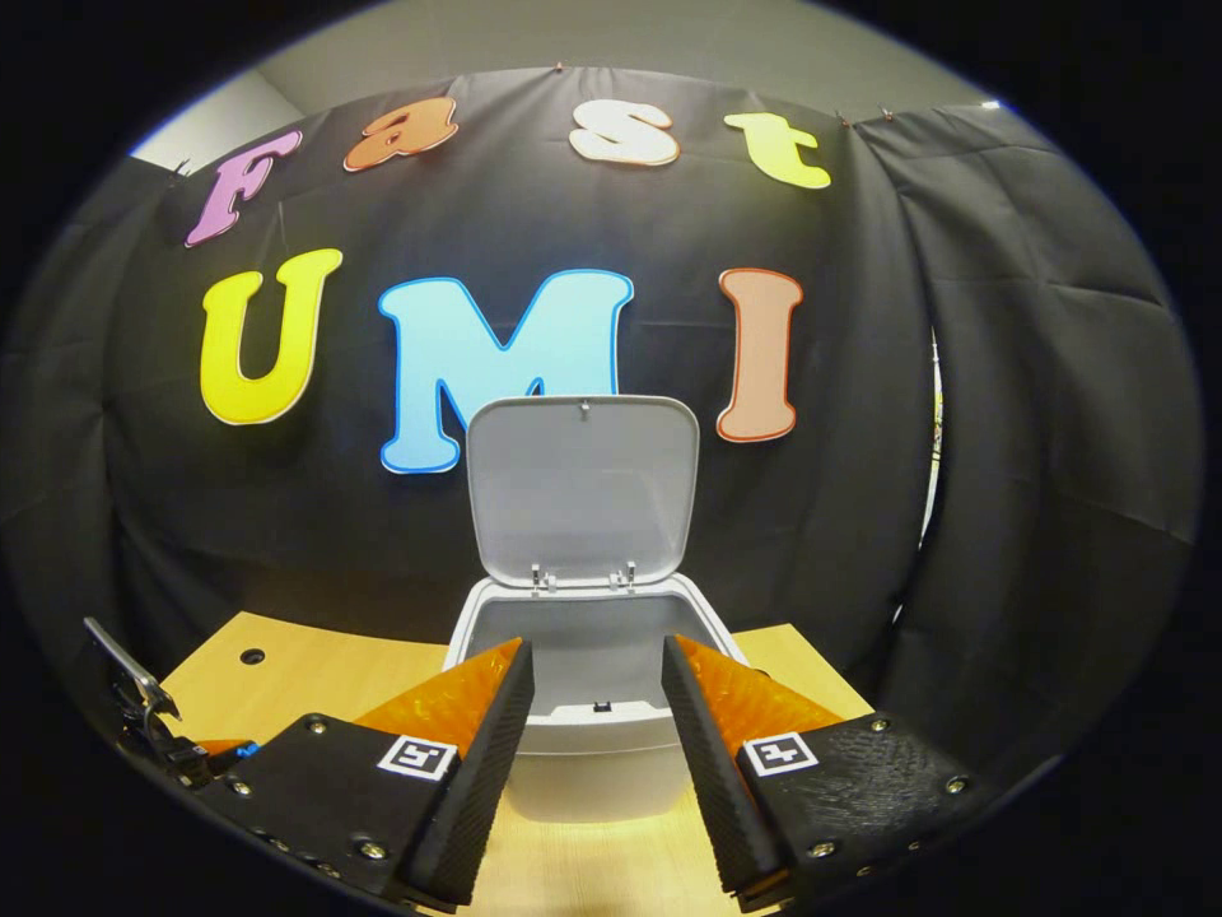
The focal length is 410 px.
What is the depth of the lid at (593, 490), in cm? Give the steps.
Actual size ≈ 18.8 cm
Edge pixels: (470, 490), (693, 490)
Apparent size = 693 - 470 = 223 px
Depth = focal length * actual size / apparent size = 410 * 18.8 / 223 = 34.6 cm
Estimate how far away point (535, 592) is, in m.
0.36
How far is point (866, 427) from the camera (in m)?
0.59
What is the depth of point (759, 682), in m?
0.10
